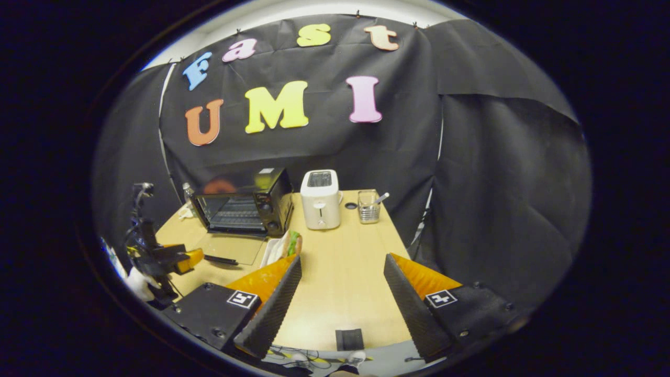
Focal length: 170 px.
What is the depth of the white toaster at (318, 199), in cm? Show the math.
Actual span: about 13.3 cm
Endpoints: (302, 203), (341, 196)
Span in the image = sqrt((341 - 302)^2 + (203 - 196)^2) = 40 px
Depth = focal length * actual span / span in the image = 170 * 13.3 / 40 = 56.5 cm
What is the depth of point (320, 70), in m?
0.66
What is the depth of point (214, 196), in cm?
45.9
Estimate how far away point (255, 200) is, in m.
0.47
